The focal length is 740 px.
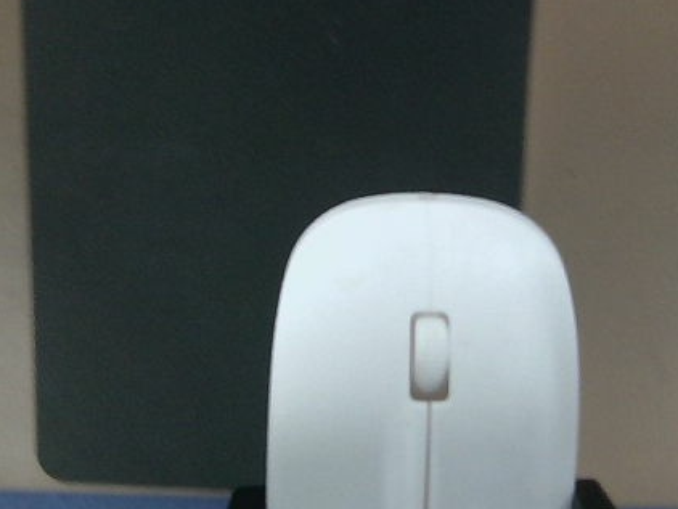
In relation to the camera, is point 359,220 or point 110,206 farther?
point 110,206

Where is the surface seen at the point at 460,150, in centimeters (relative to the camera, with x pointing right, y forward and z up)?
(4.0, 24.5, 3.5)

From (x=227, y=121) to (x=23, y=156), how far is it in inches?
2.75

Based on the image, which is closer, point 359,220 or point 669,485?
point 359,220

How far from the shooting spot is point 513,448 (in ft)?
0.470

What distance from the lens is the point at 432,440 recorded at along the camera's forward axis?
0.143 m

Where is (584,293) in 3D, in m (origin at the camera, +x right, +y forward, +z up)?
(0.084, 0.251, -0.013)

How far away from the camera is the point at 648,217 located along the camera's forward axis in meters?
0.246

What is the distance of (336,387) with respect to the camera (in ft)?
0.470

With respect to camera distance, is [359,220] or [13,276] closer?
[359,220]

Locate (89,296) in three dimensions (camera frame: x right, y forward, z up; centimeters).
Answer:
(-8.5, 25.8, -1.4)

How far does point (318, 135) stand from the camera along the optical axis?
0.245 metres

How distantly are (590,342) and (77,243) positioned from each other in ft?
0.586

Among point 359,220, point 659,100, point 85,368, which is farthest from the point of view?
point 85,368

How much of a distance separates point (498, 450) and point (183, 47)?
0.166 meters

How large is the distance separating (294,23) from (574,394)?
5.99 inches

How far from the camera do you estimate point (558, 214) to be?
0.811ft

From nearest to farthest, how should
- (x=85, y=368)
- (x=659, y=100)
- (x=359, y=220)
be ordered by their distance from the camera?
(x=359, y=220), (x=659, y=100), (x=85, y=368)

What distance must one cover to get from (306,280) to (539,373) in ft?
0.159

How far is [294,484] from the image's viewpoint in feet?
0.475

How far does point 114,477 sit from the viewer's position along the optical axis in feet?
0.879

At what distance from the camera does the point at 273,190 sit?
248 mm

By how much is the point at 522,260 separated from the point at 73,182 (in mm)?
168
